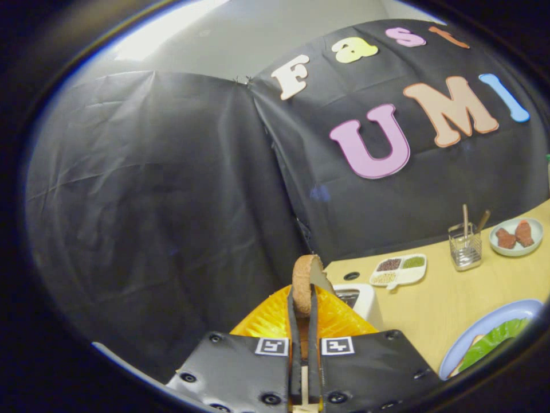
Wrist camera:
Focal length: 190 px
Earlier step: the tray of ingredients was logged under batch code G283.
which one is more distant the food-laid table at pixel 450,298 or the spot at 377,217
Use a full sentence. Between the food-laid table at pixel 450,298 and the spot at 377,217, the one lying at greater depth is the spot at 377,217.
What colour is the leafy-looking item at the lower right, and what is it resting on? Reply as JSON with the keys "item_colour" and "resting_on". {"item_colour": "green", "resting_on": "blue plate"}
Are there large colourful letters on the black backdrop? Yes, there are
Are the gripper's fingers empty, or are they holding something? Holding something
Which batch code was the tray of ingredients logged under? G283
